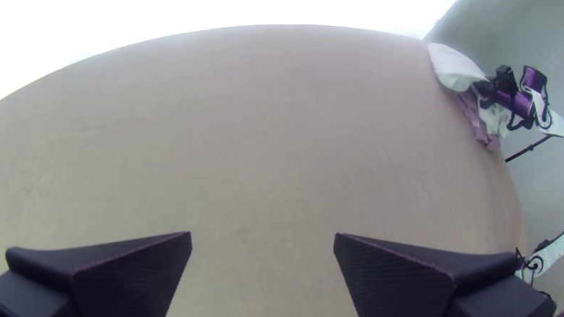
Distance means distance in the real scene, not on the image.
[INFO] the point at (289, 222) distance from the point at (153, 77): 25.1 centimetres.
[INFO] the point at (289, 222) vs the point at (321, 119) nearer: The point at (289, 222).
[INFO] camera range to the point at (98, 154): 22.3 centimetres.
[INFO] sensor-to-point at (153, 77) distance: 28.3 centimetres.
[INFO] the point at (287, 180) distance from lens: 27.8 centimetres.
[INFO] estimated depth of the point at (249, 265): 22.8 centimetres.
[INFO] real distance the point at (287, 180) to the point at (321, 119): 10.5 centimetres.
[INFO] lens-to-point at (154, 74) distance: 28.5 centimetres.
